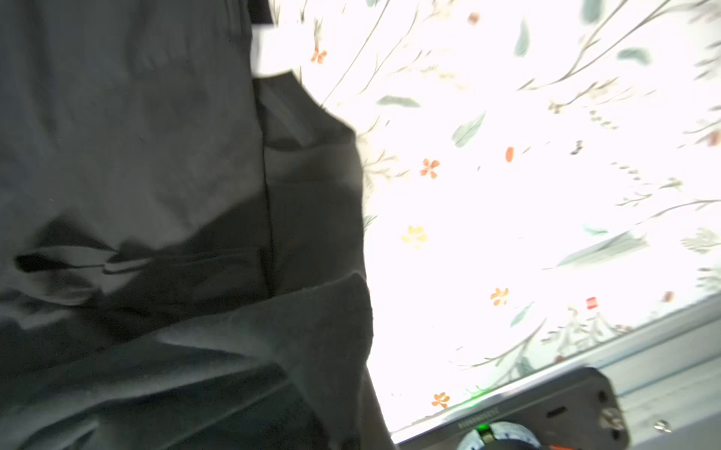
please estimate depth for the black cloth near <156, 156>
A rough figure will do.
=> About 17 cm
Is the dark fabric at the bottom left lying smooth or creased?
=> It is creased, with several loose folds.
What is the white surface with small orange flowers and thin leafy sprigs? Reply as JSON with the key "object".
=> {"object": "floral-patterned sheet or covering"}
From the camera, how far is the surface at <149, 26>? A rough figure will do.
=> About 16 cm
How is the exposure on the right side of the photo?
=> It is very bright, with the white background partly washed out.
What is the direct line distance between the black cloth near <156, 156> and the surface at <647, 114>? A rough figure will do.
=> About 33 cm
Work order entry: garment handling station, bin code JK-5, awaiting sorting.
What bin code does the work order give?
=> The bin code is JK-5.
